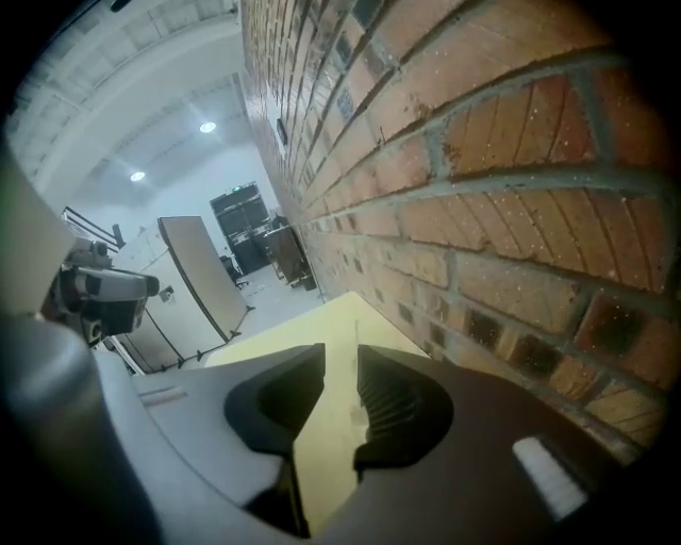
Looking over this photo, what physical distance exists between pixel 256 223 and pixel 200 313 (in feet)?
14.173

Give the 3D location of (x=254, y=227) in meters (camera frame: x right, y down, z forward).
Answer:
(-3.018, -1.395, 5.188)

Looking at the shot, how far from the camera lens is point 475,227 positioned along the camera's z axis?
11.0 cm

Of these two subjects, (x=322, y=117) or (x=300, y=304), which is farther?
(x=300, y=304)

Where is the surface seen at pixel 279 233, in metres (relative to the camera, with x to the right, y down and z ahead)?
(-1.029, -0.559, 2.576)

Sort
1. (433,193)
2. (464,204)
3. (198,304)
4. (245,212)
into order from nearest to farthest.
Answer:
(464,204)
(433,193)
(198,304)
(245,212)

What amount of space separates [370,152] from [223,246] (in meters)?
6.130

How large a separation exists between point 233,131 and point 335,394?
6.906 metres

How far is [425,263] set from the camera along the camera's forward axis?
190 mm

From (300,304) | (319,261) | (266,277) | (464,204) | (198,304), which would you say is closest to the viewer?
(464,204)

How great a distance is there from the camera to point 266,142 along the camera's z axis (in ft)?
3.895

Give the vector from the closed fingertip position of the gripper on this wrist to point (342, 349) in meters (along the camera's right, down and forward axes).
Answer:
(0.011, 0.150, 0.260)

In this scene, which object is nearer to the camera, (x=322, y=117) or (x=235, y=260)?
(x=322, y=117)

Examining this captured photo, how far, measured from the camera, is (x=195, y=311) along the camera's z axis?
1577 millimetres

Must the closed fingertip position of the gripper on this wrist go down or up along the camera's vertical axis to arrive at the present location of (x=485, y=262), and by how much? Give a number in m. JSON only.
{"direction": "up", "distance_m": 0.057}

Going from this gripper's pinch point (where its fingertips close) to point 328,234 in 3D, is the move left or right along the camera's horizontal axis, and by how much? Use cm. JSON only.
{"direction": "left", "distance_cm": 4.0}

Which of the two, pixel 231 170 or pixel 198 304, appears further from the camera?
pixel 231 170

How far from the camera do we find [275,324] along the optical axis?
6.639ft

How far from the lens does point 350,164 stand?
0.241 m

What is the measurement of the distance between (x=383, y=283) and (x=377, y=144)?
0.835 ft

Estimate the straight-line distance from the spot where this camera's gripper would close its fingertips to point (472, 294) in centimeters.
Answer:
14.7

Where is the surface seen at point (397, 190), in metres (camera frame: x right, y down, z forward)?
(0.069, -0.093, 0.177)

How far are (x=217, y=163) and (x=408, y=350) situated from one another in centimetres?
668.1

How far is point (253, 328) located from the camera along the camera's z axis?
206.4 cm

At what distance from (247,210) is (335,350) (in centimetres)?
596.3

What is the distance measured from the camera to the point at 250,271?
17.959ft

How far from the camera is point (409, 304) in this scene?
26.9 centimetres
